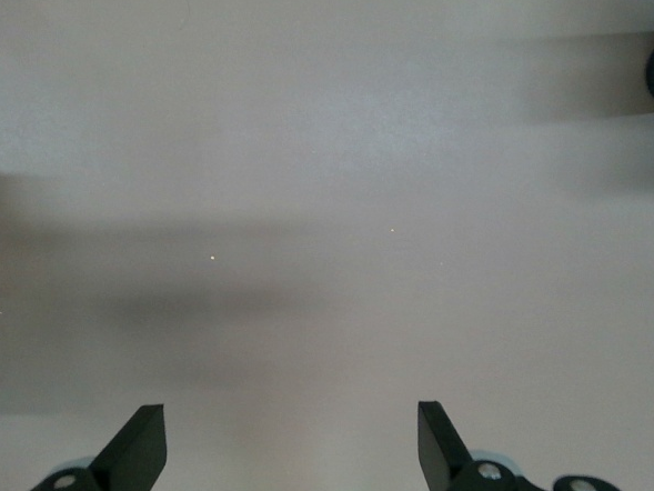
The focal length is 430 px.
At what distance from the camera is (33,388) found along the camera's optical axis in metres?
0.610

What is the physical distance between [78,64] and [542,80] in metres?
0.584

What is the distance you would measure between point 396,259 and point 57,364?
1.664ft

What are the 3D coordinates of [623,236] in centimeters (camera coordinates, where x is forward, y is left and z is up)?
(57.9, -39.9, 1.3)

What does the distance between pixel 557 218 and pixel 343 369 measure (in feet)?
1.170

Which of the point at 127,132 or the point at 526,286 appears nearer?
the point at 127,132

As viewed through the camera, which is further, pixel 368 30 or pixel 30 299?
pixel 30 299

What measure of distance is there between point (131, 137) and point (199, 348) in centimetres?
29.9

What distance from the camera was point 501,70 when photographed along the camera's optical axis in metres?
0.541

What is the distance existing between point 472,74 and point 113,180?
0.480 m

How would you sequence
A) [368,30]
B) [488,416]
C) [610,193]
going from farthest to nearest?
[488,416], [610,193], [368,30]

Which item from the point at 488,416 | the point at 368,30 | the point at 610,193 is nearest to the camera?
the point at 368,30

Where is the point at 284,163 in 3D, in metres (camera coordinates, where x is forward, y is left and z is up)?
(0.559, 0.055, 0.106)

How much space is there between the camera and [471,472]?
0.106 metres

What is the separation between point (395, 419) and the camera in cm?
62.4

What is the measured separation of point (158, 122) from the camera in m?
0.548

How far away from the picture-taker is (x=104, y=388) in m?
0.611

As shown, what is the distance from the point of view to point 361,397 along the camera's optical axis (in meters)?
0.618

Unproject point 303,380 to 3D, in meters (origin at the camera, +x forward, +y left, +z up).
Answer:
(0.612, 0.034, -0.194)

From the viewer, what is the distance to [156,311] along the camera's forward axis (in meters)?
0.592

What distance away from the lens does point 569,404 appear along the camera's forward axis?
0.623 metres

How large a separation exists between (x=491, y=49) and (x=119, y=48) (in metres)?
0.463
